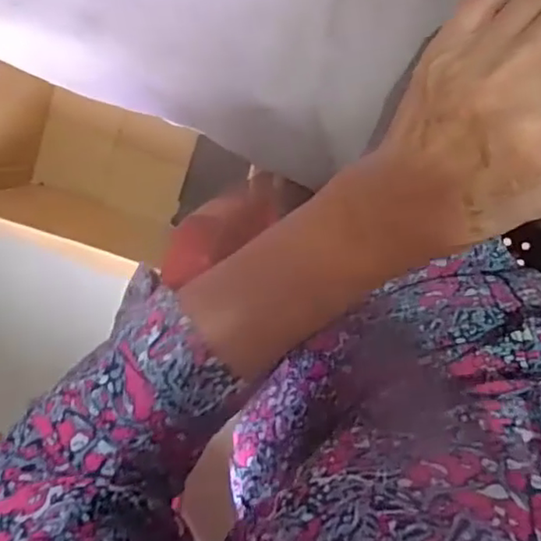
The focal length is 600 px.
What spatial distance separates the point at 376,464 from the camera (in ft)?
0.837

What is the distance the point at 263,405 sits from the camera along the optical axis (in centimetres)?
43.4

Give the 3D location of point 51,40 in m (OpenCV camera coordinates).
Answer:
(-0.130, -0.138, 0.347)

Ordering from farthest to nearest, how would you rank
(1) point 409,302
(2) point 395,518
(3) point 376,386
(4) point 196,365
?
(1) point 409,302, (3) point 376,386, (4) point 196,365, (2) point 395,518

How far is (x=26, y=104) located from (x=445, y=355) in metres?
0.739

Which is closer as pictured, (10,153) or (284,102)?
(284,102)

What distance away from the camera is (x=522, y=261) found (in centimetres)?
53.1

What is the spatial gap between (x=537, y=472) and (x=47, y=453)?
20.8 centimetres

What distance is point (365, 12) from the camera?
299mm

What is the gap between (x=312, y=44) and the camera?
0.304 metres

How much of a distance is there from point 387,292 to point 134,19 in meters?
0.235

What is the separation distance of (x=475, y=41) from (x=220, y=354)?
0.173m

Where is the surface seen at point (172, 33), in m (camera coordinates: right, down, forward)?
(-0.055, -0.135, 0.326)

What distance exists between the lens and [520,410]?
28.8 cm

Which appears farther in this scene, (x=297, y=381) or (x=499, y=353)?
(x=297, y=381)

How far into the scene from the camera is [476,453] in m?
0.255

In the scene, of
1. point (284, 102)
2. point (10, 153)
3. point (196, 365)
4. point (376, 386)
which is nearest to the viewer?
point (196, 365)

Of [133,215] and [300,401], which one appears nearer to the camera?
[300,401]

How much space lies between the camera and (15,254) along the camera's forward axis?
1231mm

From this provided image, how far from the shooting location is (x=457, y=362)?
33.9cm

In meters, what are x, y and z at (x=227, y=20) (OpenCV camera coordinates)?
(-0.024, -0.138, 0.312)

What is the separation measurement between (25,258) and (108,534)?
106.2 centimetres

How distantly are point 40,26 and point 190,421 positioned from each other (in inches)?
9.19
